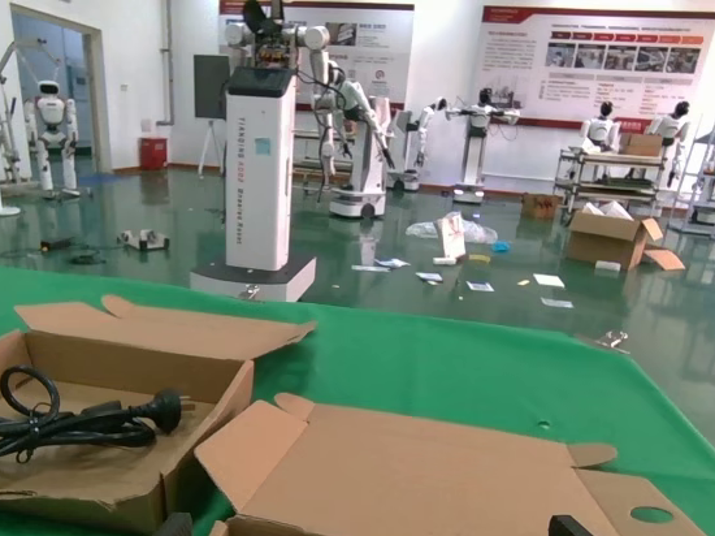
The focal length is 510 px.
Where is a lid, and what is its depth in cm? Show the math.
Pixel: (186, 332)
Endpoints: (16, 308), (289, 344)
Apparent size = √((289 − 16)² + (344 − 308)²) = 275 px
Actual size ≈ 31.0 cm
Distance from the camera = focal length × actual size / apparent size = 510 × 31.0 / 275 = 57.5 cm
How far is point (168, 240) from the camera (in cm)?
436.9
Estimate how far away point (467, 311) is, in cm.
316.2
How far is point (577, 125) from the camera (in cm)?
646.6
